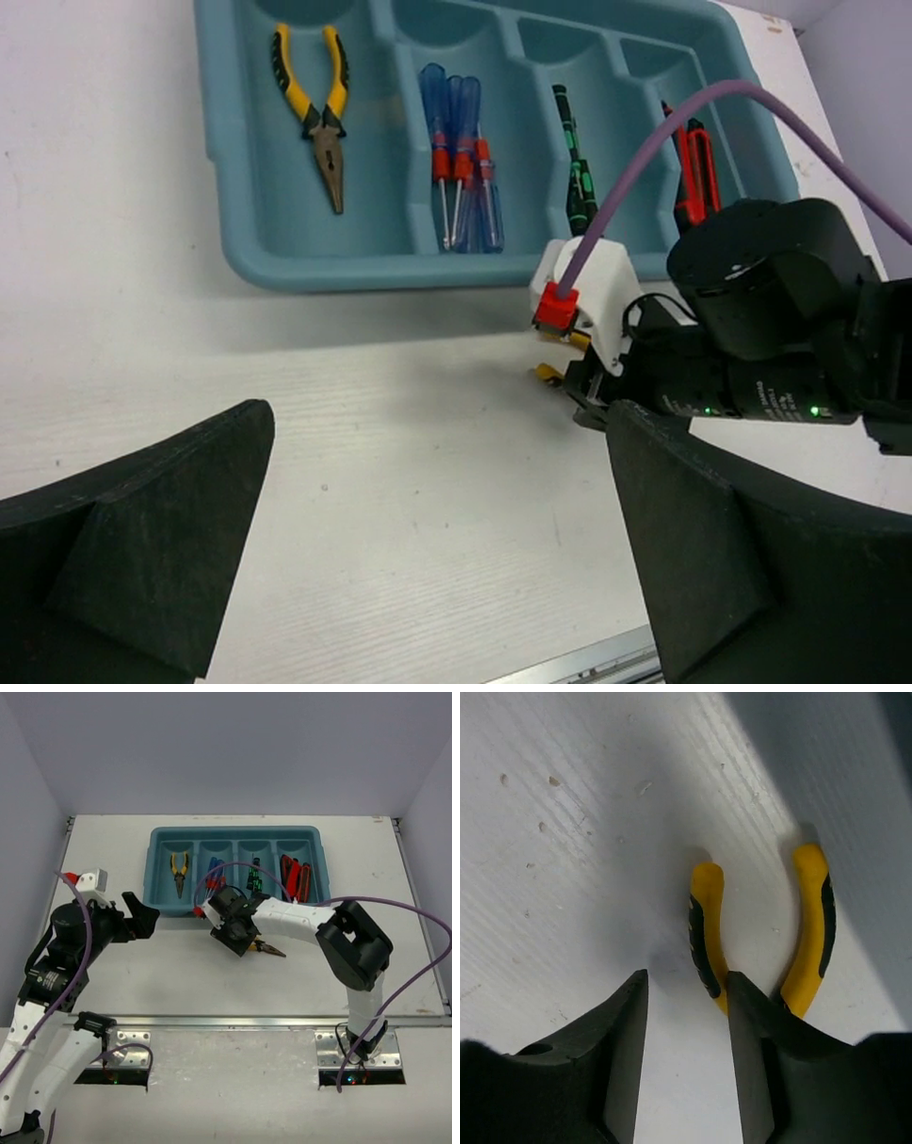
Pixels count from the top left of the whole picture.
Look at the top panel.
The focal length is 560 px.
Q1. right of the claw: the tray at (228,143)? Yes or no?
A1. no

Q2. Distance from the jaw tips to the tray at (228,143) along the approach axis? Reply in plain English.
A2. The forward distance from the fingertips along the approach axis to the tray at (228,143) is 0.21 meters.

